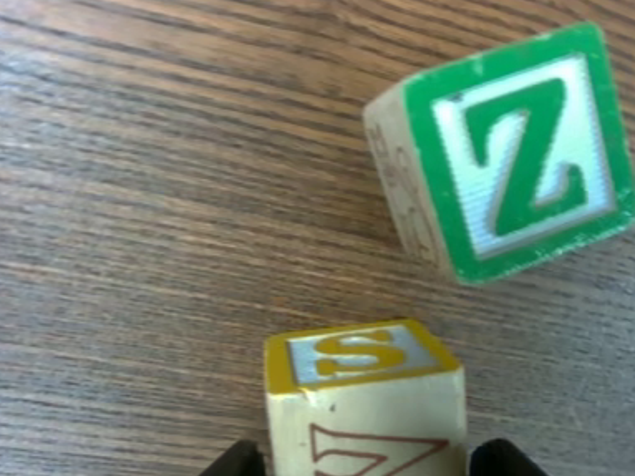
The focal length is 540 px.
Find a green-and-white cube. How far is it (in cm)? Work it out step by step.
Position in the image: (496, 133)
Edge pixels: (474, 55), (541, 261)
Apparent span = √((541 − 474)² + (261 − 55)²) = 217 px
Real span ≈ 3.0 cm
Depth = focal length × real span ÷ apparent span = 540 × 3.0 ÷ 217 = 7.5 cm
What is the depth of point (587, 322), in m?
0.12
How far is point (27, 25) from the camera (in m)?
0.09
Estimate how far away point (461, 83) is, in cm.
7.2
